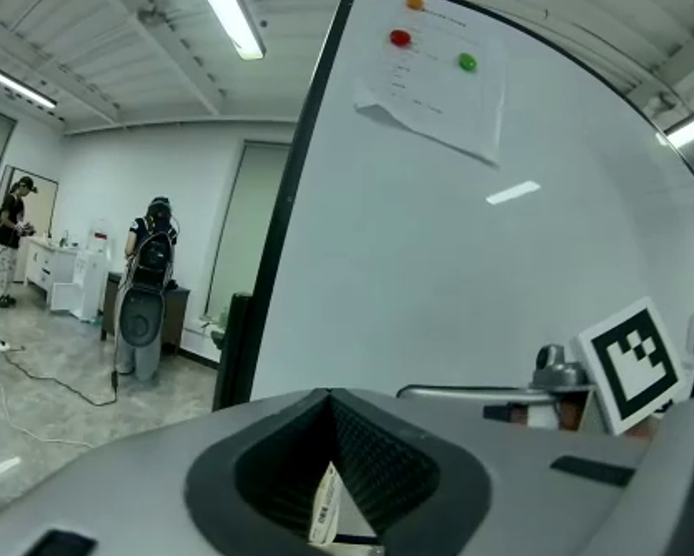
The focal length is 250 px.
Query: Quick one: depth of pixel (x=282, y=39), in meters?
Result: about 1.430 m
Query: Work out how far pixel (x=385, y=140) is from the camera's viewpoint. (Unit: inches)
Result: about 10.8 in
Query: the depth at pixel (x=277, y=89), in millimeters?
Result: about 2050 mm
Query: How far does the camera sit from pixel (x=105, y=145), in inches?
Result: about 94.5 in
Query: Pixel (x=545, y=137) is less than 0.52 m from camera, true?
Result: yes
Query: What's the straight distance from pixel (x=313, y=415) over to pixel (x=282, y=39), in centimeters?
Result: about 235.9 cm
